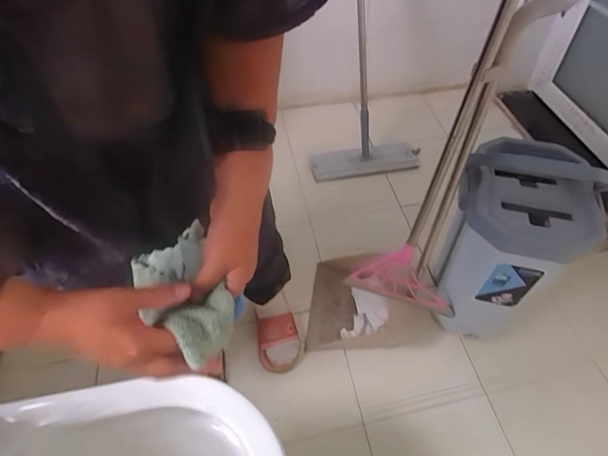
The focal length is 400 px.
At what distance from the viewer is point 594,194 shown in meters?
0.699

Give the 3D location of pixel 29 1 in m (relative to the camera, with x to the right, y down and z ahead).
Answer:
(-0.129, -0.106, 0.193)

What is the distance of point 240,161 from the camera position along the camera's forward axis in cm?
38.0

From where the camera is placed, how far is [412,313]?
3.377 ft

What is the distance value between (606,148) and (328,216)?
3.030 ft

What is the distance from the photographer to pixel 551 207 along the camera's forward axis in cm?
70.8

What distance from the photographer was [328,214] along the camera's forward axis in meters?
1.293

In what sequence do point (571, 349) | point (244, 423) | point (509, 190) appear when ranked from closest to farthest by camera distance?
point (244, 423) < point (509, 190) < point (571, 349)

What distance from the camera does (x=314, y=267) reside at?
1.165m

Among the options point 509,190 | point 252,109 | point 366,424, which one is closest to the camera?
point 252,109

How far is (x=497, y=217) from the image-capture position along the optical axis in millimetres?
705

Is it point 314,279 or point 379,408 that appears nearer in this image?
point 379,408

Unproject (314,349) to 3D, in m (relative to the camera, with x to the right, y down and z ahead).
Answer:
(0.027, 0.311, 1.019)

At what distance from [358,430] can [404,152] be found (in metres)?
0.925

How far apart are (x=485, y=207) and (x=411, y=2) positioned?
984mm

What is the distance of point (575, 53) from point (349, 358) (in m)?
1.853

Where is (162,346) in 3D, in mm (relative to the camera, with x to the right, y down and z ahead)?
(-124, 104, 357)

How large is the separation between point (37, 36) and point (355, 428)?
36.08 inches

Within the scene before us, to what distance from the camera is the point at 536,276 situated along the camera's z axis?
72.2cm

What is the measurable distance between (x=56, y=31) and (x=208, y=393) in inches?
19.22

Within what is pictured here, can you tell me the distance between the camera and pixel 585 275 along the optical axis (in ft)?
3.611

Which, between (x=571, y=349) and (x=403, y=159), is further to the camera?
(x=403, y=159)

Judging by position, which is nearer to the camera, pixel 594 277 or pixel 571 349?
pixel 571 349
